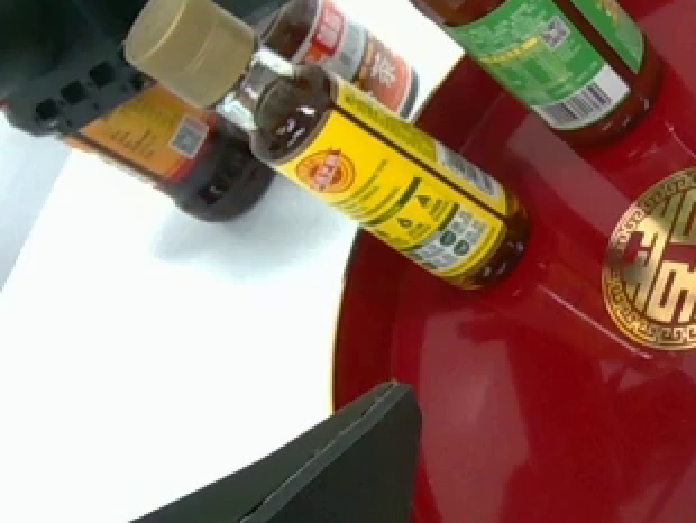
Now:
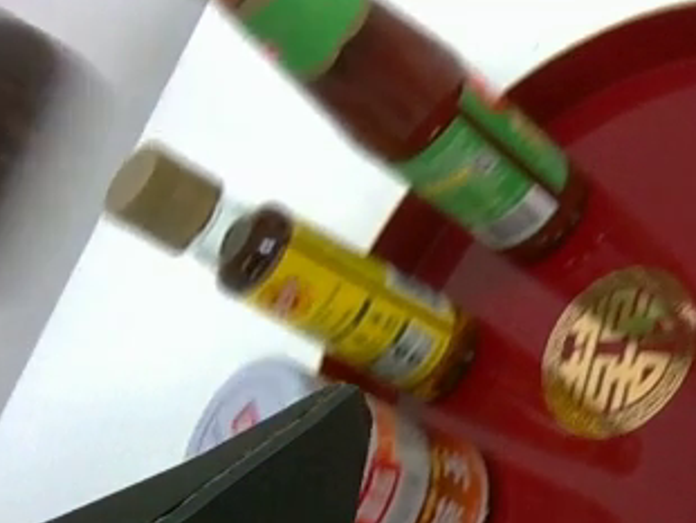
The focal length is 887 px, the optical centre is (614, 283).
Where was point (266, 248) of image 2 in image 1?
[306, 112]
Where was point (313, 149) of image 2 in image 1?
[356, 1]
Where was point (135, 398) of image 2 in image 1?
[161, 254]
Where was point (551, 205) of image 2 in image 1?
[622, 87]
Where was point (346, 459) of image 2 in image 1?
on the gripper
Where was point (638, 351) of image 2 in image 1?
out of view
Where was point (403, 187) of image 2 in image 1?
[453, 51]
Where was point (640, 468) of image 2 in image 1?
out of view
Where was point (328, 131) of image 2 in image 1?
out of view
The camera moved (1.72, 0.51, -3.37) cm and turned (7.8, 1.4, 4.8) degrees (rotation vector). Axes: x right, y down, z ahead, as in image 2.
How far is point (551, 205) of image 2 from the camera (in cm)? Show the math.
Match in image 1: (622, 87)
Lens distortion: small
Corrected for the turn = (622, 87) rotated by (-7.8, -1.4, -4.8) degrees = (589, 211)
Parallax in x = 589 - 551 = 38 px
Pixels from centre = 589 - 614 = -25 px
Depth = (focal length · move right - pixels from centre · move ahead) / parallax = (887 · 1.72 - (-25) · (-3.37)) / 38 = (1525.64 - 84.25) / 38 = 1441.39 / 38 = 37.9 cm
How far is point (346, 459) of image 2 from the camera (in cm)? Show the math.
Match in image 1: it moves with the camera, so can't triangulate
Depth ≈ 13.8 cm
